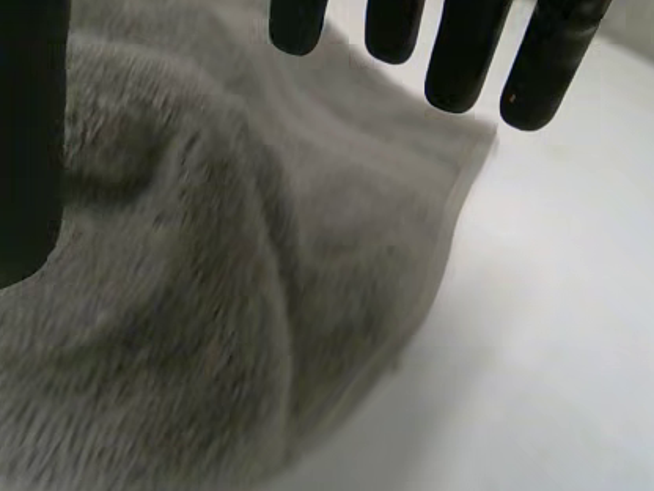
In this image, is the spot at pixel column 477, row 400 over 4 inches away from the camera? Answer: yes
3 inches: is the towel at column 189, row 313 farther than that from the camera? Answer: yes
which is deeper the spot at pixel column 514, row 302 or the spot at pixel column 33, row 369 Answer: I'd go with the spot at pixel column 514, row 302.
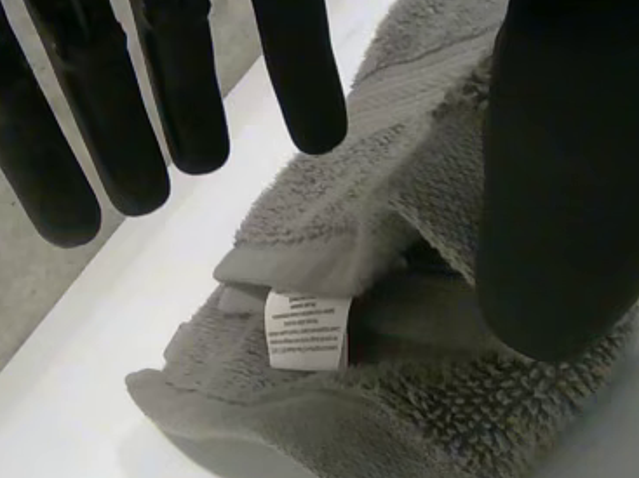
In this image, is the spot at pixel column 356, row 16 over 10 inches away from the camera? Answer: yes
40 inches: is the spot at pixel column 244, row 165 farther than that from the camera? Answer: no
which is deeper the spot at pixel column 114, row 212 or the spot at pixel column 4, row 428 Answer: I'd go with the spot at pixel column 114, row 212.
